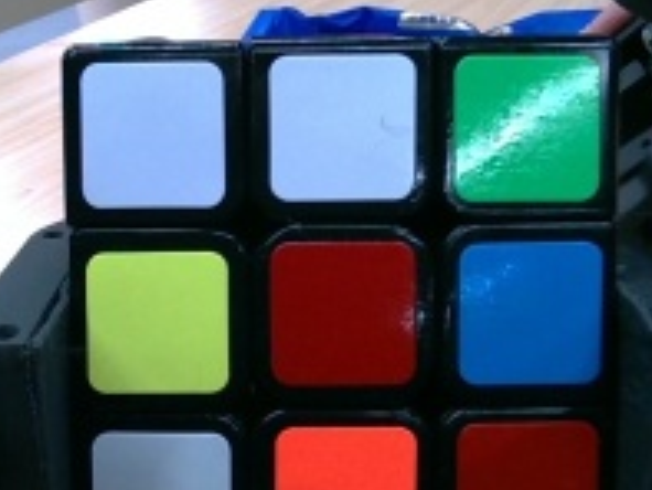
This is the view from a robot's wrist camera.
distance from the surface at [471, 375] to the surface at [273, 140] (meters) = 0.03
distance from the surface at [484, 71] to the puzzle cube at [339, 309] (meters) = 0.03
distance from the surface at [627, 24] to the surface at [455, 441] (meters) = 0.20
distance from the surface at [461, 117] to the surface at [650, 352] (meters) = 0.03
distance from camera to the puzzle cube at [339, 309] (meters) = 0.08
